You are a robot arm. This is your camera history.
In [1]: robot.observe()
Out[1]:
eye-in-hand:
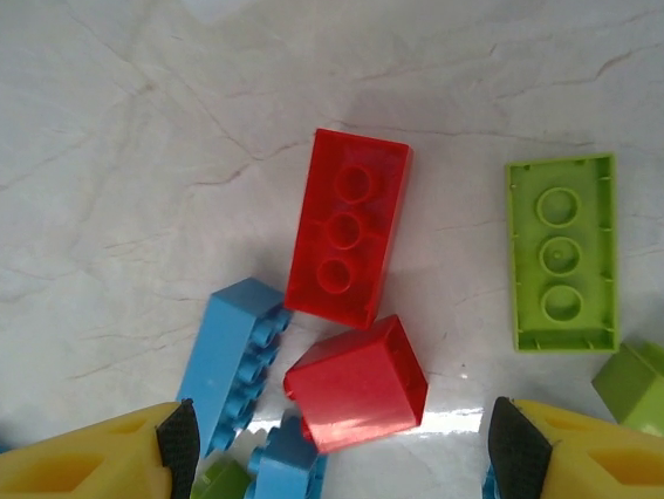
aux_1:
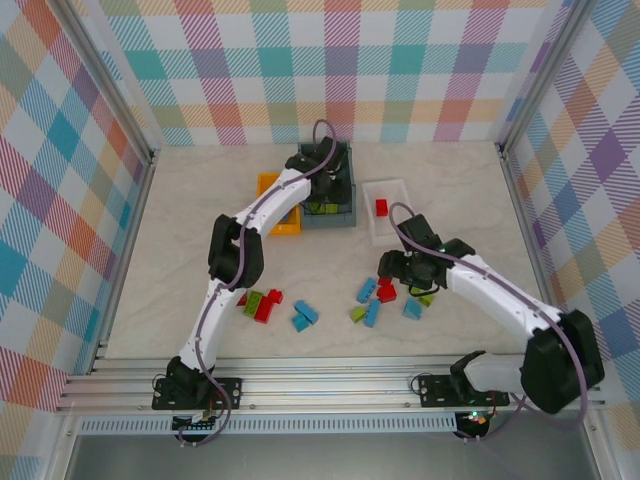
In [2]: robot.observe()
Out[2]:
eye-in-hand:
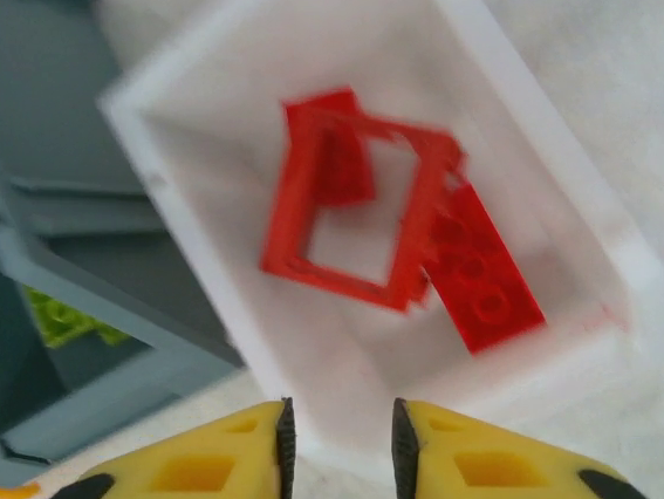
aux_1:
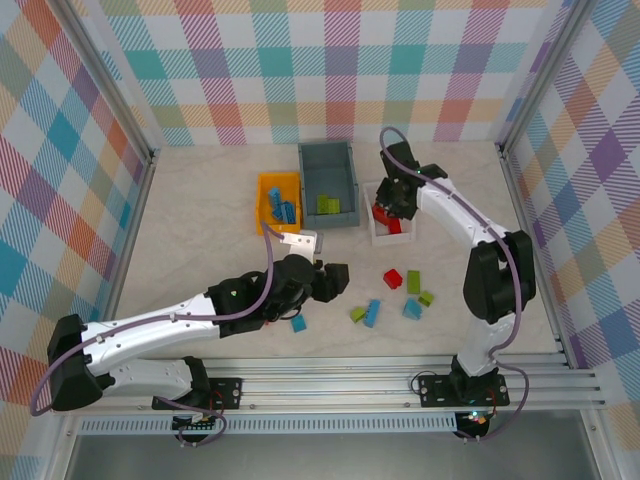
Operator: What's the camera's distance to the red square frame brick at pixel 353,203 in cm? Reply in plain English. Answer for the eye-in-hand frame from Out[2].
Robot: Looking through the camera, the red square frame brick at pixel 353,203 is about 20.2 cm away.
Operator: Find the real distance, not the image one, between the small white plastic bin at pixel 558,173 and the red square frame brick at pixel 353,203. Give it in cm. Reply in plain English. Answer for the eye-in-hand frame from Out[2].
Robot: The straight-line distance between the small white plastic bin at pixel 558,173 and the red square frame brick at pixel 353,203 is 9.5 cm.
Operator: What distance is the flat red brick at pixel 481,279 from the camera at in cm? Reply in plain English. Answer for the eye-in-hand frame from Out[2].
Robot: The flat red brick at pixel 481,279 sits 17.9 cm from the camera.
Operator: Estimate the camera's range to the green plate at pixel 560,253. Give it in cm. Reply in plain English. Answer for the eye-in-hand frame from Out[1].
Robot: The depth of the green plate at pixel 560,253 is 15.0 cm.
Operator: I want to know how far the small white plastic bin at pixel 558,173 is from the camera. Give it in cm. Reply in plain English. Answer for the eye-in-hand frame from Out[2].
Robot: The z-distance from the camera to the small white plastic bin at pixel 558,173 is 12.3 cm.
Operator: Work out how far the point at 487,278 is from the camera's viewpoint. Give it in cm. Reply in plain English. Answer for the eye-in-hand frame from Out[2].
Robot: The point at 487,278 lies at roughly 17.9 cm from the camera.
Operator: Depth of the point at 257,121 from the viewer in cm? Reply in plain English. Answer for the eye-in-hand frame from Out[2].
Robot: The photo places the point at 257,121 at a depth of 20.9 cm.
